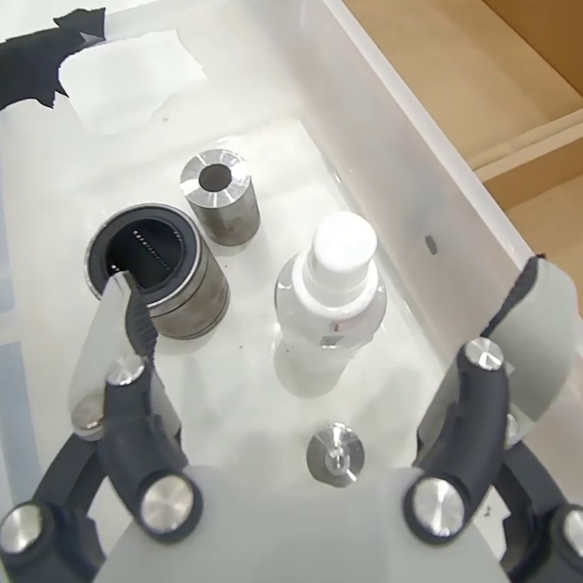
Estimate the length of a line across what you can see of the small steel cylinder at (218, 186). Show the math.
True size ≈ 5.8 cm
Edge pixels: (201, 152), (246, 241)
Apparent size = √((246 - 201)² + (241 - 152)²) = 100 px
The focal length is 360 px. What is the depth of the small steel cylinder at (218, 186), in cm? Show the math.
Distance = focal length × true size / apparent size = 360 × 5.8 / 100 = 20.9 cm
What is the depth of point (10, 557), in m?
0.06
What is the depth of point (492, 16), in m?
0.32
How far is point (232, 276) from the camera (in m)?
0.23
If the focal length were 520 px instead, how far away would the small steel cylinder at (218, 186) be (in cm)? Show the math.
Distance = focal length × true size / apparent size = 520 × 5.8 / 100 = 30.2 cm
